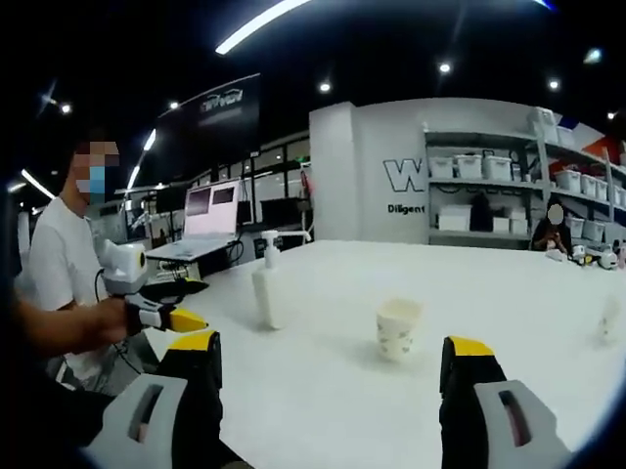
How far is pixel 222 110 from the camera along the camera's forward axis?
603 mm

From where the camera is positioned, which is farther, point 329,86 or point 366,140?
point 366,140

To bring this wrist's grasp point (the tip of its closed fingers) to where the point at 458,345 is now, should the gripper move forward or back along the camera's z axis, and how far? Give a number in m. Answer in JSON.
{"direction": "back", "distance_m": 0.049}

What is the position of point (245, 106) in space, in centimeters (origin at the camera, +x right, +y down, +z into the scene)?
(-27.9, -48.5, 59.3)

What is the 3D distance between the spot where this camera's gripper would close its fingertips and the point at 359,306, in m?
0.349

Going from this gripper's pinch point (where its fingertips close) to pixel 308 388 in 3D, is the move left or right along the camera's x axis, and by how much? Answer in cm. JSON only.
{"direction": "left", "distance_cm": 2.9}

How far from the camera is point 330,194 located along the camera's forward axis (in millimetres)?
3125

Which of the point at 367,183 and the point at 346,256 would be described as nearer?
the point at 346,256

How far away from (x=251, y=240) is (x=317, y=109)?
92.38 inches

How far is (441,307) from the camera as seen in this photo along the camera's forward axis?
0.400m

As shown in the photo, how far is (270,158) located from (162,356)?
446.8 cm

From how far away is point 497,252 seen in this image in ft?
2.618

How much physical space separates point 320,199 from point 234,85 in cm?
266.4

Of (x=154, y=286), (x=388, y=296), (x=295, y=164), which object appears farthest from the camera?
(x=295, y=164)

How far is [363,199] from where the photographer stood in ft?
10.412

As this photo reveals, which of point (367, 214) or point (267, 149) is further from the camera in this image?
point (267, 149)

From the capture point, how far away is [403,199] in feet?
9.457

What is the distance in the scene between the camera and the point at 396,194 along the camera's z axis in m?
2.916

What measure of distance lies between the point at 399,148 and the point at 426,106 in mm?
851

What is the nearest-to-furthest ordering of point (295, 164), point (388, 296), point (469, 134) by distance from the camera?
point (388, 296) → point (469, 134) → point (295, 164)

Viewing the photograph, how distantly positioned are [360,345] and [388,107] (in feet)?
11.145

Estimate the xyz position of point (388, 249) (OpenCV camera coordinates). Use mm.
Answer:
(350, 44, 1054)

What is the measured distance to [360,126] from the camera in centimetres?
291.8

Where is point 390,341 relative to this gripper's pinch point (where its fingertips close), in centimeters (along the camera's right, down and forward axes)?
(8.5, 8.5, 12.8)

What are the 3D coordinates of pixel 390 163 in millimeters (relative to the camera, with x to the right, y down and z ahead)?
(1032, -1175, 2853)

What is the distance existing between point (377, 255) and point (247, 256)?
1994mm

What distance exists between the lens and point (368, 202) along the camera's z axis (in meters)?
3.140
